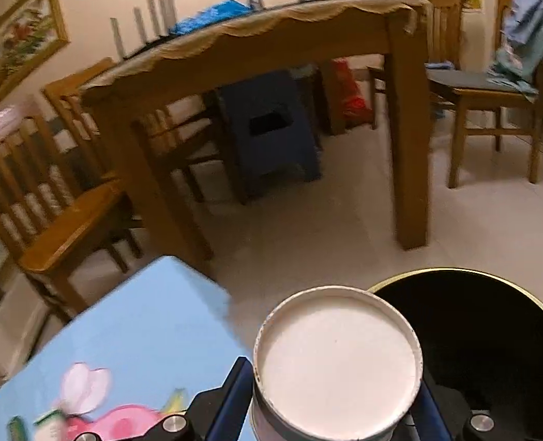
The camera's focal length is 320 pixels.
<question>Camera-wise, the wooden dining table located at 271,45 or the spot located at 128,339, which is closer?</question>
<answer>The spot located at 128,339.</answer>
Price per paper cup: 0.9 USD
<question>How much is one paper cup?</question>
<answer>One paper cup costs 0.9 USD.</answer>
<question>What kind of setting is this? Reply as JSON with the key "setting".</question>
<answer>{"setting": "indoor room with dining furniture"}</answer>
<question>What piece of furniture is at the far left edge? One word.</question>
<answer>Chair</answer>
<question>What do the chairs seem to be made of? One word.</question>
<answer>Wood</answer>
